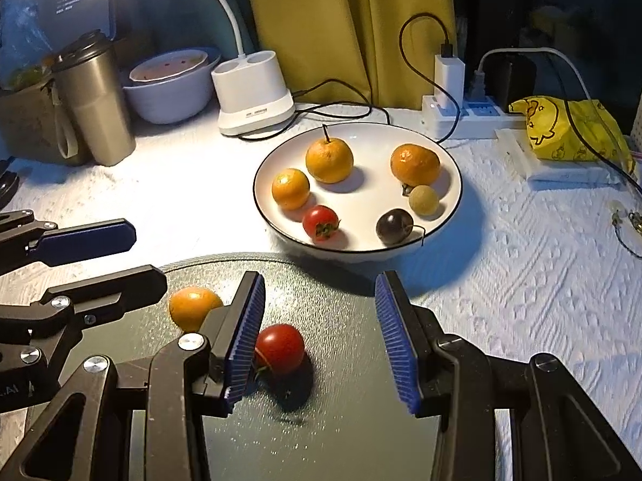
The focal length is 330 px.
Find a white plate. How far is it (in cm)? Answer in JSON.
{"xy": [371, 191], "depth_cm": 29.2}
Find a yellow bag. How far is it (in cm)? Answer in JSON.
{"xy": [554, 139], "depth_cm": 26.2}
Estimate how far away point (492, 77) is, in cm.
35.2
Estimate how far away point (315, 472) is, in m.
0.127
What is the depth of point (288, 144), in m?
0.323
